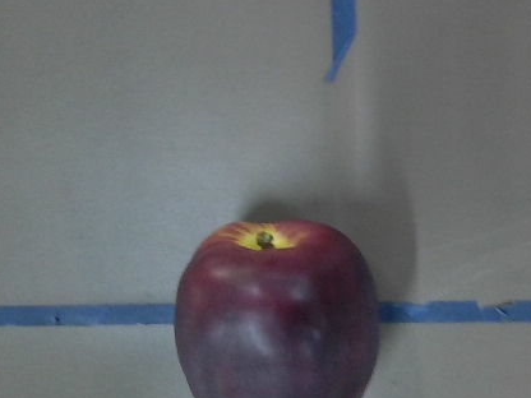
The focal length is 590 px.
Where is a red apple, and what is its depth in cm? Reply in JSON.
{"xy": [278, 323], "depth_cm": 20.1}
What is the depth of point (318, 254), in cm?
21.7
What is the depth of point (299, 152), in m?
0.249
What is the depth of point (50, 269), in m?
0.269
